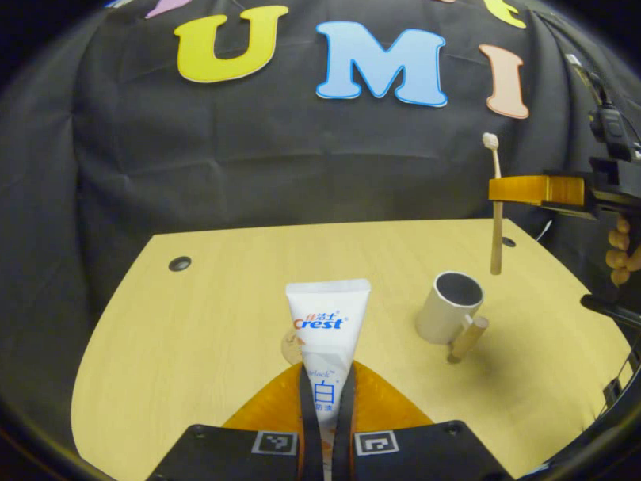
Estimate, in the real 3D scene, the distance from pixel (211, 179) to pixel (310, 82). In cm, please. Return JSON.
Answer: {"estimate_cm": 48.8}
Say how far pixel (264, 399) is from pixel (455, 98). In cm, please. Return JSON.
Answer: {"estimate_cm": 103.2}
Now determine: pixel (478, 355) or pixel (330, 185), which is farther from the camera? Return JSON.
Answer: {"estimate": "pixel (330, 185)"}
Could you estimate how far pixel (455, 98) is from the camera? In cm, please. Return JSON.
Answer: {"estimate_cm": 69.0}
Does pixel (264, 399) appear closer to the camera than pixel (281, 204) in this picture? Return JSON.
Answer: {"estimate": true}
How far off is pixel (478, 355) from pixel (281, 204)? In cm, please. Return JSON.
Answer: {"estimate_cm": 77.3}
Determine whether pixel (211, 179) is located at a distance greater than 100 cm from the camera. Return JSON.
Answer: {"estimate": false}
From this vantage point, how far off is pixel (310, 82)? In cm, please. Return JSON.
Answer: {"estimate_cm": 65.1}
